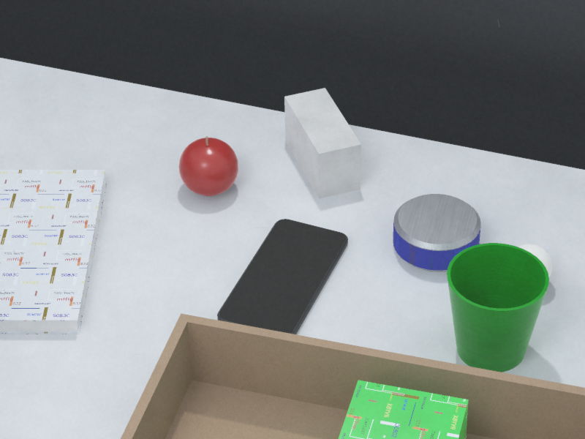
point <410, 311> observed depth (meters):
1.5
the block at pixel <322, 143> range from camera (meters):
1.6
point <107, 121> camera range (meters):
1.7
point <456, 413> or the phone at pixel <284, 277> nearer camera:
point <456, 413>
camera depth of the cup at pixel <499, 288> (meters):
1.4
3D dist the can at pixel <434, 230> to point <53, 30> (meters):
0.7
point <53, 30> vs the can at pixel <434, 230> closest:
can at pixel <434, 230>
